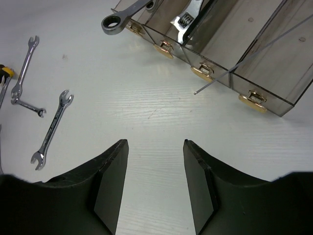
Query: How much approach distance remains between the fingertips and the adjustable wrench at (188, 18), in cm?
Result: About 25.0 centimeters
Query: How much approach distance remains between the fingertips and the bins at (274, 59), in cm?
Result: About 16.6 centimeters
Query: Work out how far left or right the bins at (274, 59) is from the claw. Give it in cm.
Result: 17.3 centimeters to the right
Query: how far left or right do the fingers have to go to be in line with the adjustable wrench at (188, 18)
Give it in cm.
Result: 5.4 centimeters to the right
